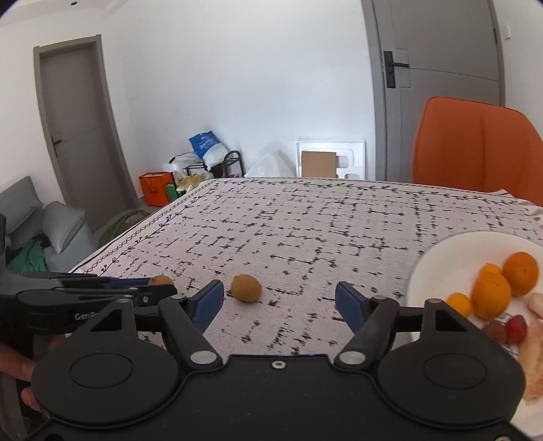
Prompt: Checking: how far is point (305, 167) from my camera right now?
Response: 169.1 centimeters.

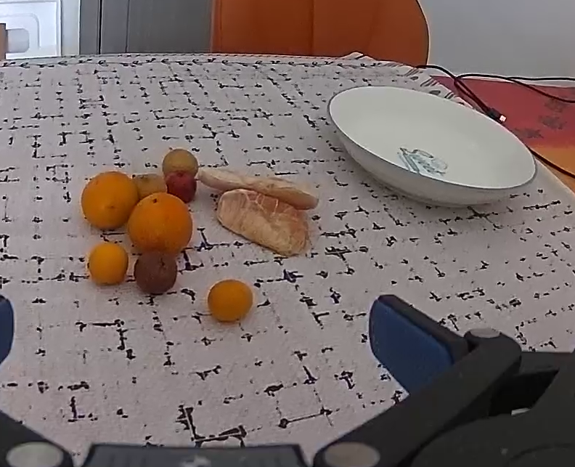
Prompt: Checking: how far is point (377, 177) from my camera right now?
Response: 45.1 centimeters.

